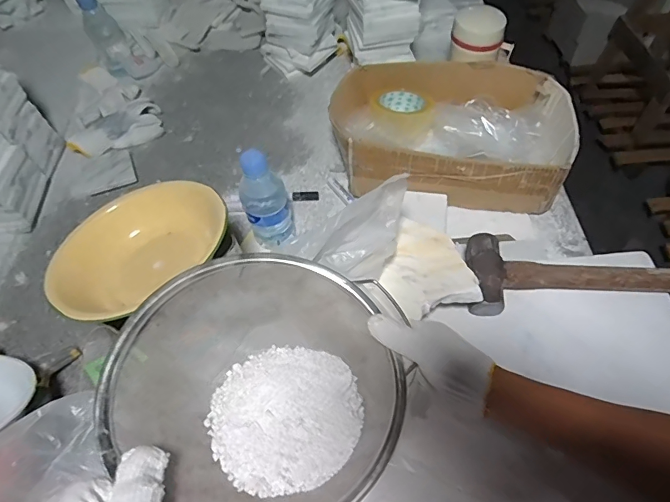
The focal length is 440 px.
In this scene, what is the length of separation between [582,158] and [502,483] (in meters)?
1.687

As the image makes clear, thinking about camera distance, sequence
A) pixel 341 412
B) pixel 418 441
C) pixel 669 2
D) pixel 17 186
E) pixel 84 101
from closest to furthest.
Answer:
pixel 341 412
pixel 418 441
pixel 17 186
pixel 84 101
pixel 669 2

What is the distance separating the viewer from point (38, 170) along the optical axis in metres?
0.750

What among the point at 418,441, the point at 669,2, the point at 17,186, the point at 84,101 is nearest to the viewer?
the point at 418,441

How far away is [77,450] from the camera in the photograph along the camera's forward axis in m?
0.400

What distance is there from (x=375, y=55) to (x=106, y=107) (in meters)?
0.505

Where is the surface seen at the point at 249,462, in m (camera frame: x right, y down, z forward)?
(-0.071, 0.181, 0.376)

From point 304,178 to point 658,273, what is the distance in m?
0.546

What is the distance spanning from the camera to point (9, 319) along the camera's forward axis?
2.118ft

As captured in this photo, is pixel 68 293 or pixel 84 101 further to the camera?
pixel 84 101

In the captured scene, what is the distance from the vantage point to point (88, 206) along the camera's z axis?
752 millimetres

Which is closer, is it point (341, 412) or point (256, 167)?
point (341, 412)

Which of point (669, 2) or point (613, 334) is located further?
point (669, 2)

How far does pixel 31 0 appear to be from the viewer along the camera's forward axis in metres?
1.073

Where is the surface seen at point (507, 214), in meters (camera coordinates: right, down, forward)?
(0.274, -0.057, 0.664)

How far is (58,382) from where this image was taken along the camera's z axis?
22.71 inches

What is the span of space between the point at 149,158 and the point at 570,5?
6.403ft

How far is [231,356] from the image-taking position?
449mm

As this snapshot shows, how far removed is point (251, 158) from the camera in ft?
1.892

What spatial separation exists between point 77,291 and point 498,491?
0.472m

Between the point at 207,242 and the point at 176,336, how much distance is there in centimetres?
13.7

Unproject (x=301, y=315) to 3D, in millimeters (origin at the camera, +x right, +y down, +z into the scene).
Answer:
(-33, 67, 457)

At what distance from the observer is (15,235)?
28.23 inches
